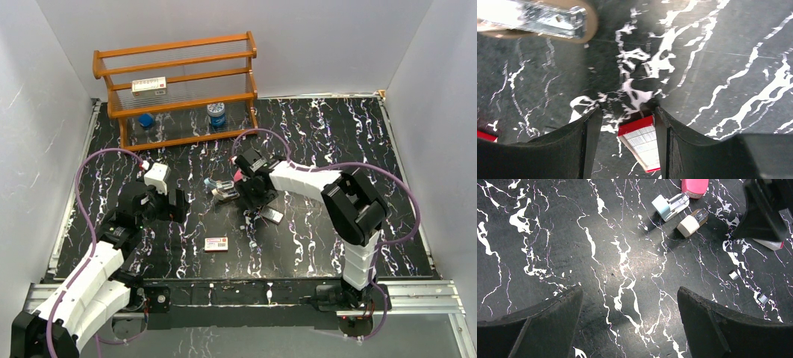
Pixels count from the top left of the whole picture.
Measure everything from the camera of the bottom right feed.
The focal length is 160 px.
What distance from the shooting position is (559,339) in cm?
10.1

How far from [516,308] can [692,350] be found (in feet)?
0.77

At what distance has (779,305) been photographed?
0.28 meters

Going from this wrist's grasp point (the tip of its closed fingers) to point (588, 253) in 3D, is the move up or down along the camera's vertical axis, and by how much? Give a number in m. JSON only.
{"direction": "up", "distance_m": 0.044}

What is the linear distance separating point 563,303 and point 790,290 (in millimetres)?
382

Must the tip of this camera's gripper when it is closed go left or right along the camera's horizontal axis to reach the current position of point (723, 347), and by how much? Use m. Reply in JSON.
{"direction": "right", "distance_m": 0.045}

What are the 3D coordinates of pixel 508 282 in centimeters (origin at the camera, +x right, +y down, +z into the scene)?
(-17.6, 1.8, 22.7)

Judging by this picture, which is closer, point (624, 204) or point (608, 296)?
point (608, 296)

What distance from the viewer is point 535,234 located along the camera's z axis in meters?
0.24

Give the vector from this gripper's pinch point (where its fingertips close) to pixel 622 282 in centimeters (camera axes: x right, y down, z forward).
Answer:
(-1.2, 0.2, 10.1)

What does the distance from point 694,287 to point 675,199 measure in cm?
14.9

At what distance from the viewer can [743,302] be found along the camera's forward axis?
27.4 centimetres

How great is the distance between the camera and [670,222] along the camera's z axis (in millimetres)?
279

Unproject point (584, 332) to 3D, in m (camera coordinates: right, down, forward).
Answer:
(-0.068, 0.090, 0.231)

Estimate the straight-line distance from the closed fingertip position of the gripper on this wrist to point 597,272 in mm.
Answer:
112

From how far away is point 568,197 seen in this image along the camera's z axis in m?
0.26

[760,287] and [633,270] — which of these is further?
[760,287]

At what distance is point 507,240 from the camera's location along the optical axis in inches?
9.29

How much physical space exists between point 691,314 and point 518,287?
23.5 cm

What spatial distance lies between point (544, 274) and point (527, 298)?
3.9 centimetres

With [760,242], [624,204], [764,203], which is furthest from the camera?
[760,242]

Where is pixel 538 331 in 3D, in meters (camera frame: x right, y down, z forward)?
(-0.046, 0.030, 0.079)

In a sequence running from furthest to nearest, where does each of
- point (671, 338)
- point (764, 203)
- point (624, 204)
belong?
point (624, 204) > point (671, 338) > point (764, 203)

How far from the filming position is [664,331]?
24.7 cm

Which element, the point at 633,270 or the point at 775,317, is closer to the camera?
the point at 633,270

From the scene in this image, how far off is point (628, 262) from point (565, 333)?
0.16 metres

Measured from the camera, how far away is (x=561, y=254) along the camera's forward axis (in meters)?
0.24
